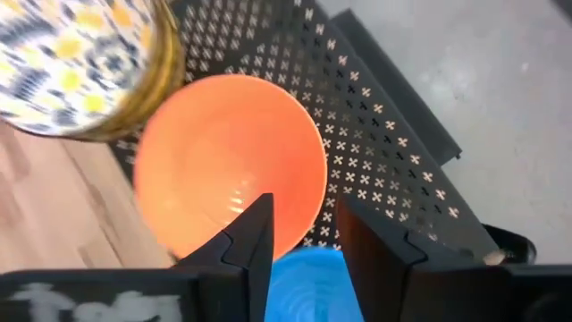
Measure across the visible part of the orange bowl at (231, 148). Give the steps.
Actual size ≈ 11.9 cm
Edge pixels: (135, 164), (325, 168)
Size in pixels = √((325 - 135)² + (168 - 164)²) = 190 px
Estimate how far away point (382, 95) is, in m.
0.227
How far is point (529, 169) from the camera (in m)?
1.107
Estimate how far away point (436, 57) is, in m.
1.153
